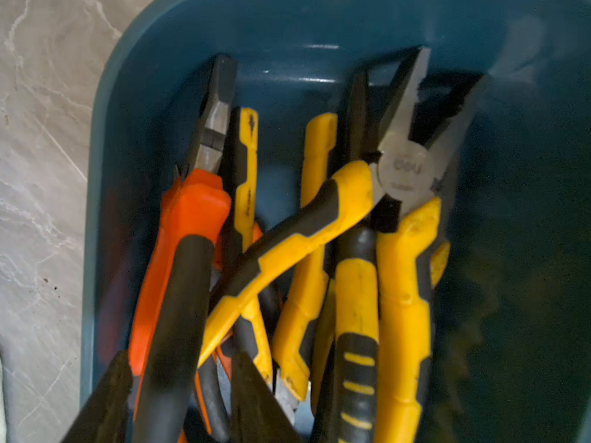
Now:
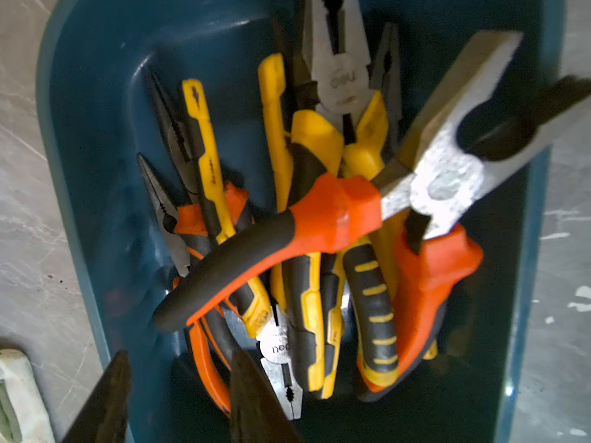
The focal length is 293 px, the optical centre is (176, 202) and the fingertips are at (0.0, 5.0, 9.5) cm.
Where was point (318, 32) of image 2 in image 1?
[402, 112]
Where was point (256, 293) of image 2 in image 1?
[260, 350]
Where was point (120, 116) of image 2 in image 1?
[166, 134]
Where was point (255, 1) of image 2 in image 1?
[335, 65]
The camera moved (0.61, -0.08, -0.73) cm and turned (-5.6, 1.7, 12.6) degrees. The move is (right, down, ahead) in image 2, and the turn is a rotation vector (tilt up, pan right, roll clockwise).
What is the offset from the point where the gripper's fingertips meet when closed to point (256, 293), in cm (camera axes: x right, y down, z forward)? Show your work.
Same point in image 1: (260, 350)
Lens distortion: small
With the camera's turn undone = (260, 350) rotated by (5.6, -1.7, -12.6) degrees = (273, 295)
Disparity in x = 273 - 256 = 17 px
Pixels from centre = 273 - 176 = 97 px
Depth = (focal length * move right - pixels from centre * move ahead) / disparity = (293 * 0.61 - 97 * (-0.73)) / 17 = (178.73 - (-70.81)) / 17 = 249.54 / 17 = 14.7 cm
Right of the camera ~ 4.0 cm
Down from the camera ~ 4.3 cm
From the fingertips = (right, down, depth) - fingertips = (4.0, 4.3, 14.7) - (0.0, 5.0, 9.5) = (4.0, -0.7, 5.2) cm
Between the fingers? no
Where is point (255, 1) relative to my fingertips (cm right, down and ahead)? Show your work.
Same point in image 1: (335, 65)
Lens distortion: small, but non-square pixels can throw off triangulation
Depth ~ 13.5 cm
Right of the camera ~ 3.6 cm
Down from the camera ~ -8.7 cm
From the fingertips = (right, down, depth) - fingertips = (3.6, -8.7, 13.5) - (0.0, 5.0, 9.5) = (3.6, -13.7, 4.0) cm
Between the fingers? no
